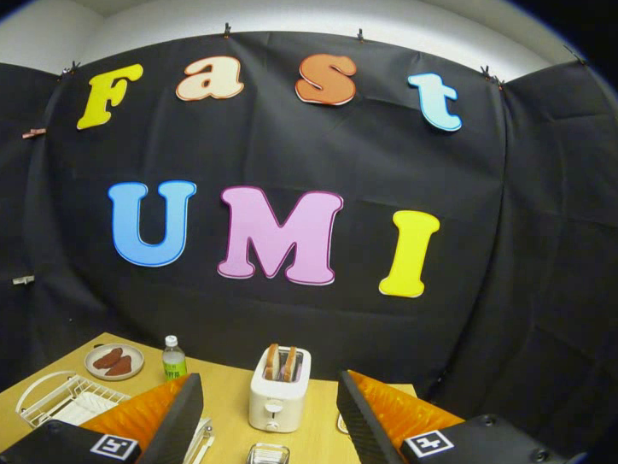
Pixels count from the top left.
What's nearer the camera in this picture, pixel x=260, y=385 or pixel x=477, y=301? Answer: Pixel x=260, y=385
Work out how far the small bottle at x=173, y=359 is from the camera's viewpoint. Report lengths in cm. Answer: 53.1 cm
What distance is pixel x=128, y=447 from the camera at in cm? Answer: 4.5 cm
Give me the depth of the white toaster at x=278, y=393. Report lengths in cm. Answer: 46.3 cm
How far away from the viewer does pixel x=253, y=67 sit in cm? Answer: 78.7 cm
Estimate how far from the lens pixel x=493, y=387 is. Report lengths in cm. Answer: 64.1 cm
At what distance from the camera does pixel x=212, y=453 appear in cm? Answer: 36.7 cm
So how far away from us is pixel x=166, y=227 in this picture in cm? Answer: 79.2 cm
